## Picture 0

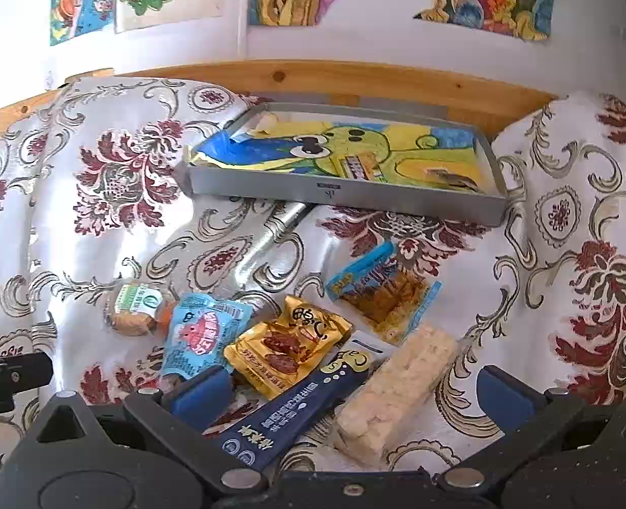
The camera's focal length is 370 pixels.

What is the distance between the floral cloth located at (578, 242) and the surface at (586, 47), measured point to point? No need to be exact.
47 cm
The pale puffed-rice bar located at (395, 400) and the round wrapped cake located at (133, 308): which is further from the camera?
the round wrapped cake
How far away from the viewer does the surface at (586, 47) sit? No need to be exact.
47 cm
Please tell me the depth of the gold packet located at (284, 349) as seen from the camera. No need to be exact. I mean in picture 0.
30 cm
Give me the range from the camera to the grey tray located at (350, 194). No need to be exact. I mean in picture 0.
39 cm
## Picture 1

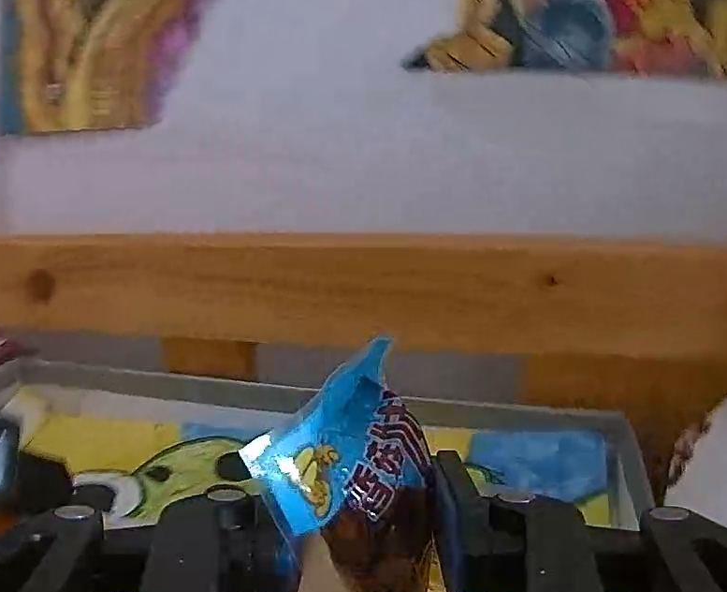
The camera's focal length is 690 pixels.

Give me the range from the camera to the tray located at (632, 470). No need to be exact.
28 cm
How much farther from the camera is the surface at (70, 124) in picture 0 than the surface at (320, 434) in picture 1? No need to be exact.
30 cm
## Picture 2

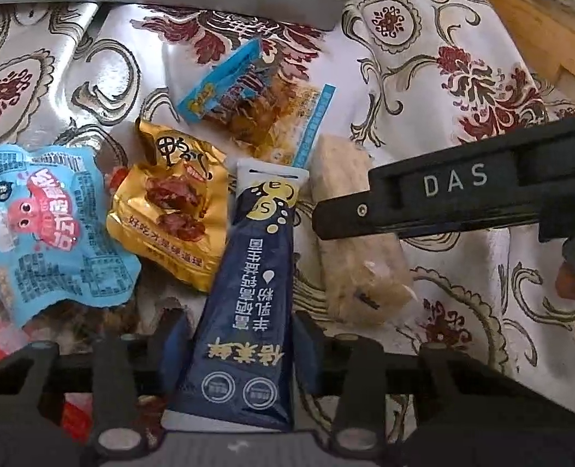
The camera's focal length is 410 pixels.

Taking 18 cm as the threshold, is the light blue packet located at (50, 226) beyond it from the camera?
no
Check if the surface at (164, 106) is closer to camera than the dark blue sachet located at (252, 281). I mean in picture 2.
no
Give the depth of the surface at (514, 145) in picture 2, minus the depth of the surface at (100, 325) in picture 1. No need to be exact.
-29 cm
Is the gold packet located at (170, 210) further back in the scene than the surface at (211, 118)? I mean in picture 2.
no
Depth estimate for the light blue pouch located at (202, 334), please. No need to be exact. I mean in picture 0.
29 cm
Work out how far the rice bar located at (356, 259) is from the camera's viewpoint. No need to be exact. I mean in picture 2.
18 cm
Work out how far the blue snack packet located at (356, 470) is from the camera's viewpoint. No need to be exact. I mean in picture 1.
13 cm
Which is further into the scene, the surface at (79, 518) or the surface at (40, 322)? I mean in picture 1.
the surface at (40, 322)
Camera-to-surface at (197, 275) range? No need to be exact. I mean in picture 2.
18 cm
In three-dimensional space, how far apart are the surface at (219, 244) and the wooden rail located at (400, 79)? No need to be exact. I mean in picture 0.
38 cm
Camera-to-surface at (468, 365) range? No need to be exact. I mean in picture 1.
34 cm
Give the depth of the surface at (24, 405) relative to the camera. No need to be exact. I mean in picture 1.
38 cm
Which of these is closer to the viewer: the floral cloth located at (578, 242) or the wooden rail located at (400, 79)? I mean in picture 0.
the floral cloth
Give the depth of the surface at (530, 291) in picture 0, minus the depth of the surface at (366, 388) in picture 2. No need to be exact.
24 cm
